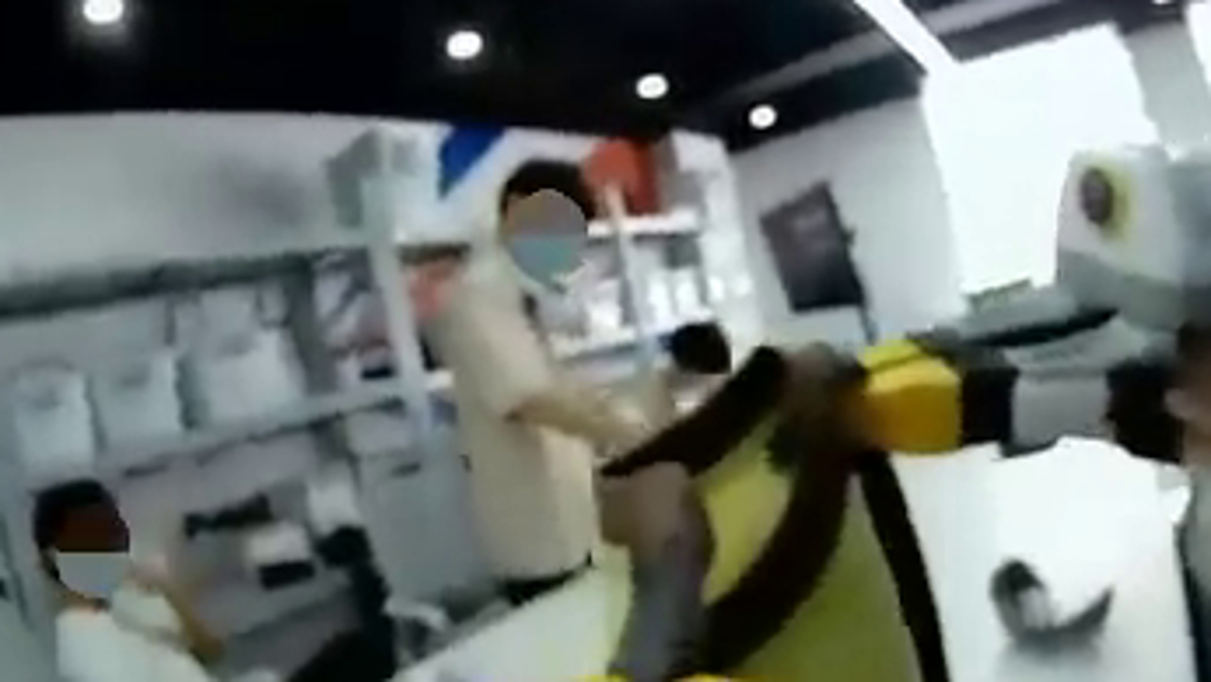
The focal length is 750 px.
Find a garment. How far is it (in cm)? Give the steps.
Location: (530, 470)
Endpoints: (479, 250), (553, 570)
Span in pixels = sqrt((553 - 479)^2 + (570 - 250)^2) = 328 px
Actual span ≈ 73.7 cm
Distance from the camera = focal length * actual span / span in pixels = 750 * 73.7 / 328 = 168.5 cm
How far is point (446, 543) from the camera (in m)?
2.297
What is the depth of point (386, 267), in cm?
260.8
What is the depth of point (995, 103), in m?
4.687
